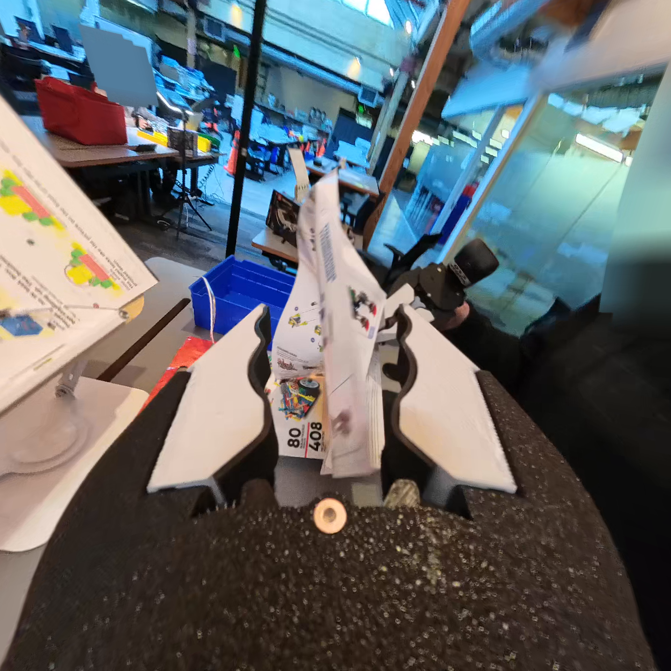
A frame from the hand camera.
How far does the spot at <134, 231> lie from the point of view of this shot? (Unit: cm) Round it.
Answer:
267 centimetres
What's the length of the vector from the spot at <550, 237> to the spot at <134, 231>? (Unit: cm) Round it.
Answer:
381 centimetres
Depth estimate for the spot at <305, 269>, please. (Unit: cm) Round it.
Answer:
33 centimetres
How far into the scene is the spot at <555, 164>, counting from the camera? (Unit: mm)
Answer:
2709 millimetres
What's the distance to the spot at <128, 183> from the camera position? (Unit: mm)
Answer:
2690 millimetres
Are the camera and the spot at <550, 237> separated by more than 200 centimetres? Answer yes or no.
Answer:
Yes
